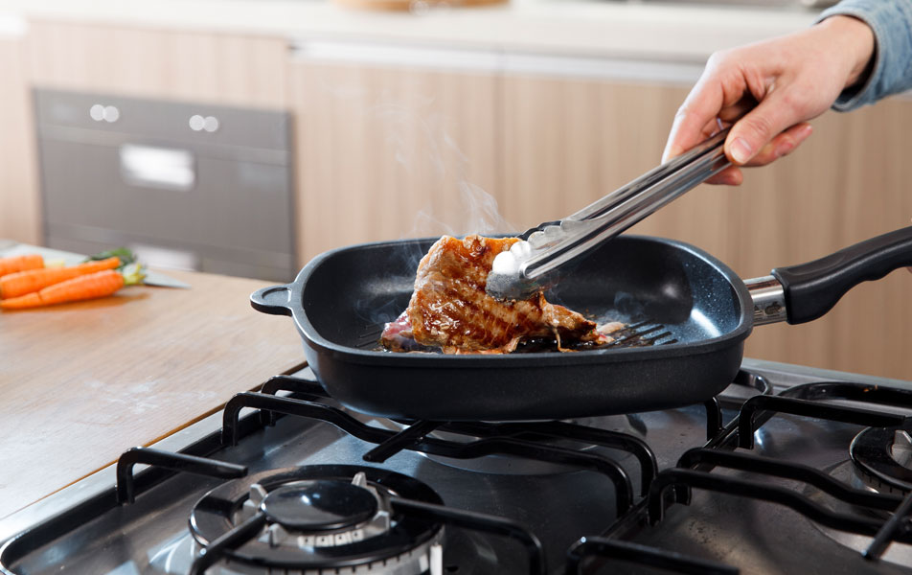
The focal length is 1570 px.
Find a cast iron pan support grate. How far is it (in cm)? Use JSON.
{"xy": [505, 429], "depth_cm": 94.5}
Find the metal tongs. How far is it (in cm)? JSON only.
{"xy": [601, 220], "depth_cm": 102.9}
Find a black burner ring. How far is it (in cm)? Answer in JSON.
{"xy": [319, 505], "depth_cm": 84.5}
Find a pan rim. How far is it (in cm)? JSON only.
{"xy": [527, 356], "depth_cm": 89.2}
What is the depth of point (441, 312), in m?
1.078
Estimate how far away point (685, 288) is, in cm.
113.1
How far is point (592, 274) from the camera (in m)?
1.184
